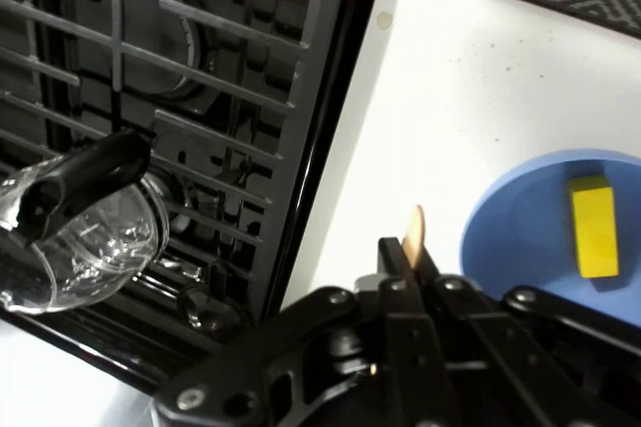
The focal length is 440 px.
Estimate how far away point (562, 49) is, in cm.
33.0
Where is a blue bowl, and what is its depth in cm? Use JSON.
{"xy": [517, 245], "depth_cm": 40.1}
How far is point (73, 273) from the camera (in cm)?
41.4
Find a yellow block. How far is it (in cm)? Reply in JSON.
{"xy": [590, 191], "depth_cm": 34.1}
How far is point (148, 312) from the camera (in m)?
0.579
